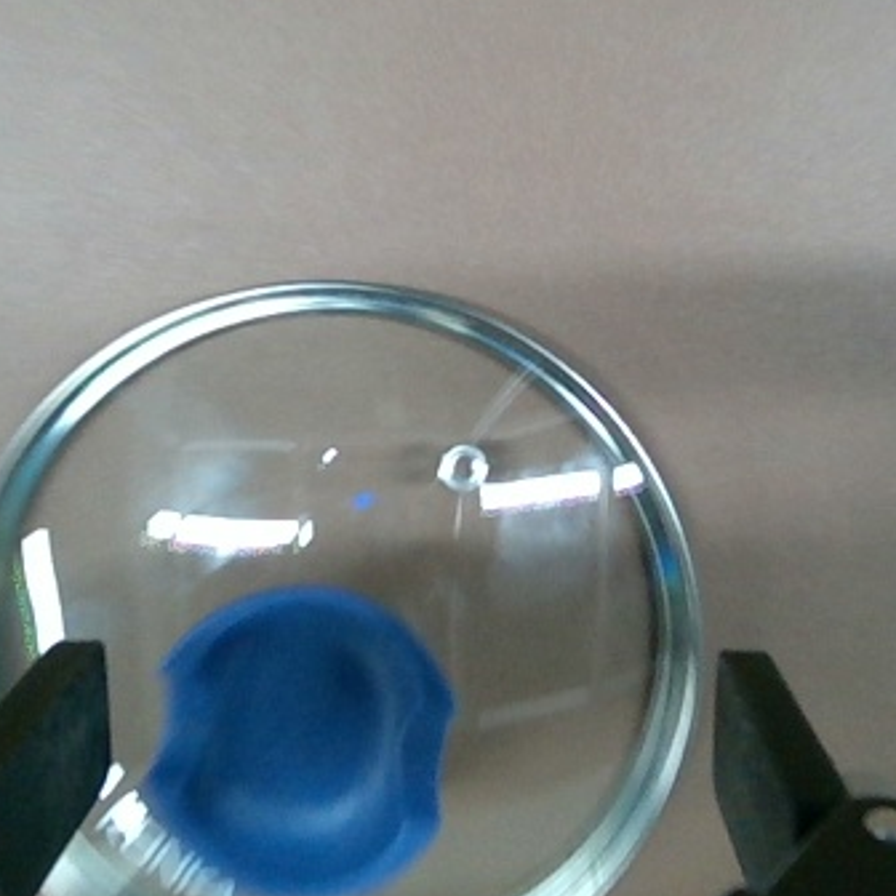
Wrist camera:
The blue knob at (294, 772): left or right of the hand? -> left
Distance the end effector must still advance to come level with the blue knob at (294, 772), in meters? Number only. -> 0.026
